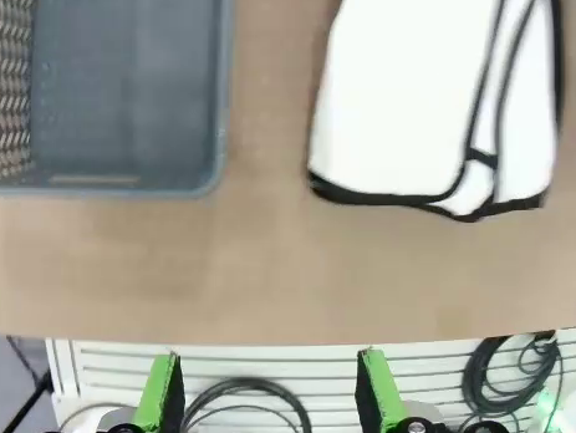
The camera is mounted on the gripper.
In this image, the depth of the spot at 161,421 is roughly 0.108 metres.
In this image, the depth of the spot at 82,186 is roughly 0.306 metres.
In this image, the depth of the spot at 538,61 is roughly 0.305 metres.
